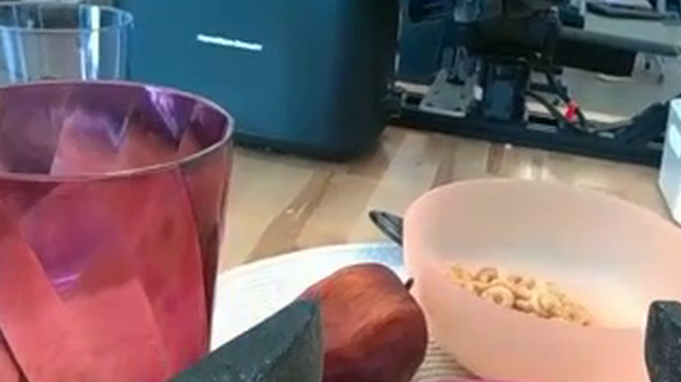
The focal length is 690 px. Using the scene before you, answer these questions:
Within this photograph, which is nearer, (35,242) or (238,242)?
(35,242)

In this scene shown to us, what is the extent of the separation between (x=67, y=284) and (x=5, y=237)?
0.064 ft

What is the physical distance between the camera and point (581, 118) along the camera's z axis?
0.73 m

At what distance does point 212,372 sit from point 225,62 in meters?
0.55

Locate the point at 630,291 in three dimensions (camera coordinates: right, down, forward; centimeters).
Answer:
(18.2, 6.3, 41.2)

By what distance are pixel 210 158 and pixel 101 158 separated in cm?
7.0

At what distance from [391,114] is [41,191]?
511mm

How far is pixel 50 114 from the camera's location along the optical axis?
247 millimetres

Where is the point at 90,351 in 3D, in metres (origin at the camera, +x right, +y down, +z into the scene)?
(-0.070, 0.046, 0.204)

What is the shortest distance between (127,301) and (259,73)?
16.57 inches

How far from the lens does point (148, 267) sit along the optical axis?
0.661 ft

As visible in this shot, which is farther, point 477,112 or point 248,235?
point 477,112

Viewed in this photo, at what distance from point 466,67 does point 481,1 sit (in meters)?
0.32

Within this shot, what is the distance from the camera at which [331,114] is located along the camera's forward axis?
0.60 metres

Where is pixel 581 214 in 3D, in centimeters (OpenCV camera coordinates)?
(16.0, 1.6, 44.3)

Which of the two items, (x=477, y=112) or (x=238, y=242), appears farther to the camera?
(x=477, y=112)

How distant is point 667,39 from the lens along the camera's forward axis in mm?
1058

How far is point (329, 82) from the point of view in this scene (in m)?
0.59

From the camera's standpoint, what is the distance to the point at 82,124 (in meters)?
0.25

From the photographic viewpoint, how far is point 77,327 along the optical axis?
199 millimetres

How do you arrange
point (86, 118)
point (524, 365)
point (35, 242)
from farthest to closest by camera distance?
point (524, 365)
point (86, 118)
point (35, 242)

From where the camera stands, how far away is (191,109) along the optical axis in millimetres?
246

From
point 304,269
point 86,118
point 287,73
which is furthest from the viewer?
point 287,73
